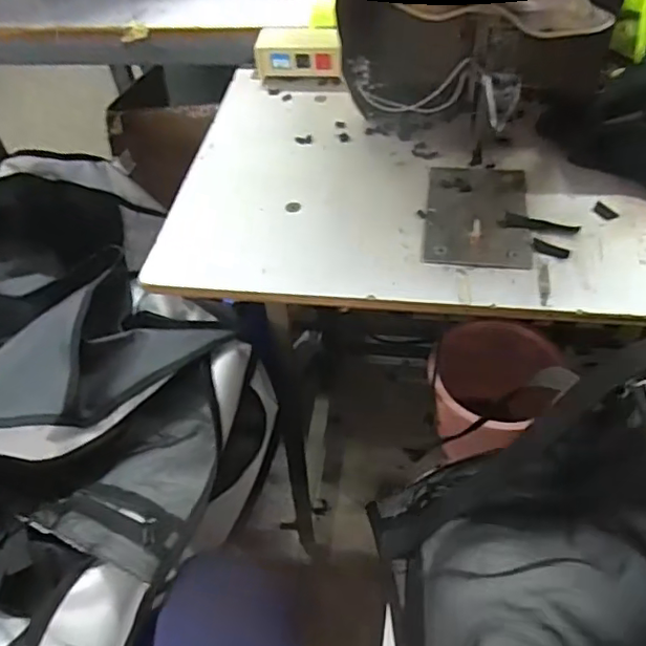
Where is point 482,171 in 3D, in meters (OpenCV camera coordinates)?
(0.162, -0.153, 0.598)

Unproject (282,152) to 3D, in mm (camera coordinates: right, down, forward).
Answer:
(-44, -185, 641)

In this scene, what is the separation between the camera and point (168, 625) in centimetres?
54.6

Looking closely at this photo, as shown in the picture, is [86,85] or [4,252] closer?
[4,252]

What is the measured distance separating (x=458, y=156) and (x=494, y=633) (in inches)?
17.56

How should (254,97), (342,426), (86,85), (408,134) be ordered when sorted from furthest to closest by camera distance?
(86,85) → (342,426) → (254,97) → (408,134)

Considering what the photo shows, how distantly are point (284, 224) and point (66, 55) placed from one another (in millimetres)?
475

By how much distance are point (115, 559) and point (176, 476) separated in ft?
0.298

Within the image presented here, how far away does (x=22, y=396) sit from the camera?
65.2 cm

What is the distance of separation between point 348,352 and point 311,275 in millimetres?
759

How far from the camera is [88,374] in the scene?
0.669 m

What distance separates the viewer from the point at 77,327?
0.660 meters

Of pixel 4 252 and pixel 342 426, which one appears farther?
pixel 342 426

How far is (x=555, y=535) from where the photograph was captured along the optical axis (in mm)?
383

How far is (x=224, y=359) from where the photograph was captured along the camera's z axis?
64.6 cm

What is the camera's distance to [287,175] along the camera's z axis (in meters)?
0.618

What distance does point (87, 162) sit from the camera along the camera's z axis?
0.963 metres

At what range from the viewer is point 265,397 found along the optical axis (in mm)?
680

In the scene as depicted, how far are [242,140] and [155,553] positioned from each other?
1.431 ft

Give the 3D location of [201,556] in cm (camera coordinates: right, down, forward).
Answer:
(-12.6, 24.3, 61.6)

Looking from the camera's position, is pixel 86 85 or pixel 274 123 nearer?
pixel 274 123

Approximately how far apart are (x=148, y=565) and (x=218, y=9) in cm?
66.2

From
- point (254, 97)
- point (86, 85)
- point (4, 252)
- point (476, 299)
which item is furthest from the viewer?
point (86, 85)
